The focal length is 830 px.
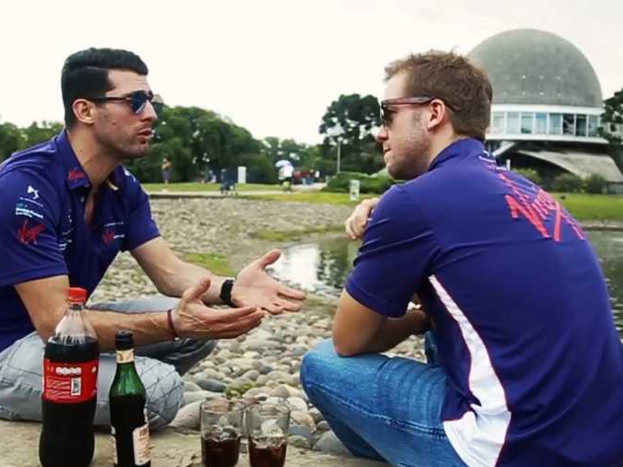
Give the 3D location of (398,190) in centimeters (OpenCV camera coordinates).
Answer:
(24, -12, 232)

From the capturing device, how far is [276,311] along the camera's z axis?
10.5 ft

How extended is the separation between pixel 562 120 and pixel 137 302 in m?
71.9

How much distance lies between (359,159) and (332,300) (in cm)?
5106

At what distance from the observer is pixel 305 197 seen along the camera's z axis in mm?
33937

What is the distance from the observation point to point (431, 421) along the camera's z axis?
2428mm

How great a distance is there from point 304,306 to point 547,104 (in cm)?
6541

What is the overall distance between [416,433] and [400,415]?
0.07m

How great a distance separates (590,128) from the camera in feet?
235

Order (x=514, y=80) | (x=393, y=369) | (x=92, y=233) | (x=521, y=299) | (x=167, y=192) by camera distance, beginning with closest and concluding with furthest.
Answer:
(x=521, y=299) < (x=393, y=369) < (x=92, y=233) < (x=167, y=192) < (x=514, y=80)

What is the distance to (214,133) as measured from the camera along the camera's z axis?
64.4 meters

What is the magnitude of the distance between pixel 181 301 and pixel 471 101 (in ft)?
3.83

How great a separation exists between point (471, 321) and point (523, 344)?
15 cm

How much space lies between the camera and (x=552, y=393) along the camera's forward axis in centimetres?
215

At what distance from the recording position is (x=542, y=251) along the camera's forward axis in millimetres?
2219

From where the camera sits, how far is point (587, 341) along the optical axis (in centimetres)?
220

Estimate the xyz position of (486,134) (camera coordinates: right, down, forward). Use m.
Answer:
(0.56, -0.32, 2.68)

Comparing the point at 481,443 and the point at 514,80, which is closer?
the point at 481,443

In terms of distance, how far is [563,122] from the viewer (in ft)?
233

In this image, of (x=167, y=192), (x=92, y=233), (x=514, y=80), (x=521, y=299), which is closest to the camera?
(x=521, y=299)

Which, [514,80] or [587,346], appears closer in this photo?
[587,346]

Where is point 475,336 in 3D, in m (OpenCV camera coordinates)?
(0.45, 0.28, 2.25)

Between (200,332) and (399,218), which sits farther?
(200,332)
